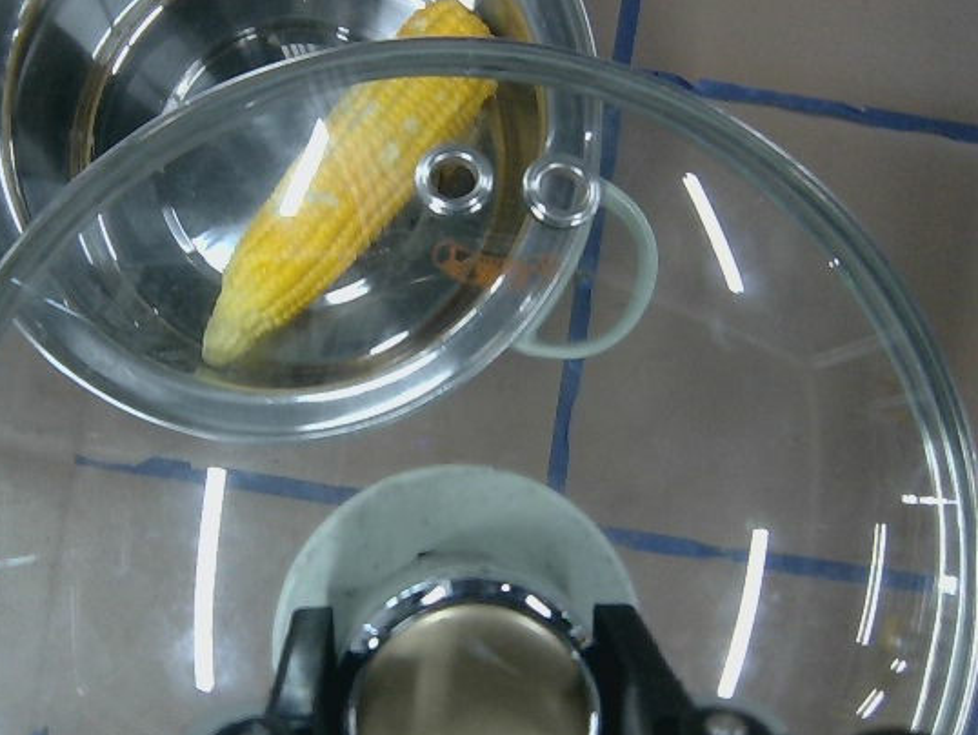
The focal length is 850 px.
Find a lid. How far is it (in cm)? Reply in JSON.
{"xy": [766, 448], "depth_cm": 44.4}
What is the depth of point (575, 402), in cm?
44.2
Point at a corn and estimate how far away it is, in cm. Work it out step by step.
Pixel: (346, 188)
Edge pixels: (289, 171), (372, 242)
Apparent size = √((372 − 289)² + (242 − 171)²) = 109 px
True size ≈ 4.3 cm
Distance from the camera = focal length × true size / apparent size = 850 × 4.3 / 109 = 33.5 cm
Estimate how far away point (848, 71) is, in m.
0.444
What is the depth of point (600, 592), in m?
0.160
